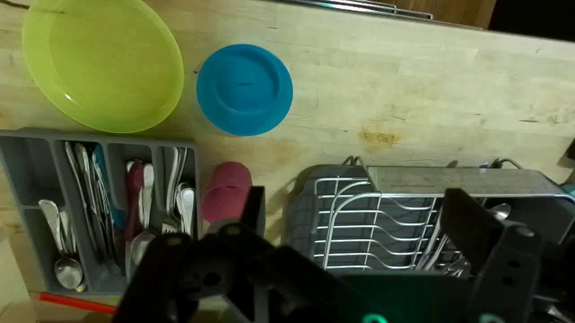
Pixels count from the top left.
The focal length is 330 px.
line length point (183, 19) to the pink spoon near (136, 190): 25.4 cm.
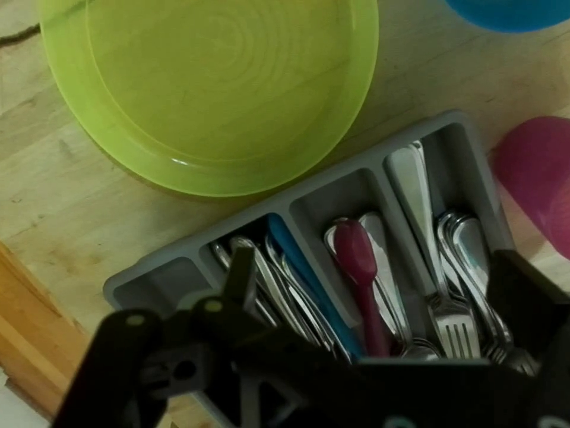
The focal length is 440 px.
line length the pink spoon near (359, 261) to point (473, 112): 12.6 cm.
